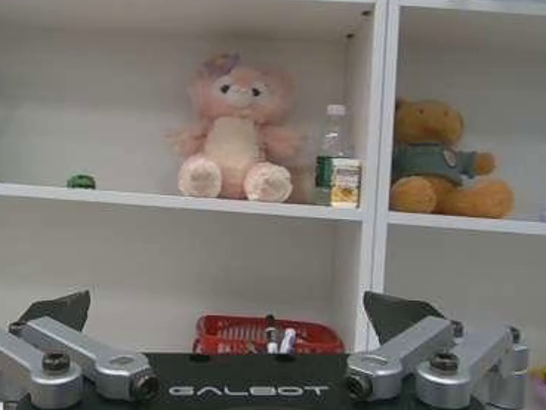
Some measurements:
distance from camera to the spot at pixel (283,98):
42.2 in
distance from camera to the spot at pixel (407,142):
43.0 in
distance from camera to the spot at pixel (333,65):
45.3 in
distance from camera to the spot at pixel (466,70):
46.2 in
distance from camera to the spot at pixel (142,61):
44.2 in
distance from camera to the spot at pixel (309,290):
45.7 in
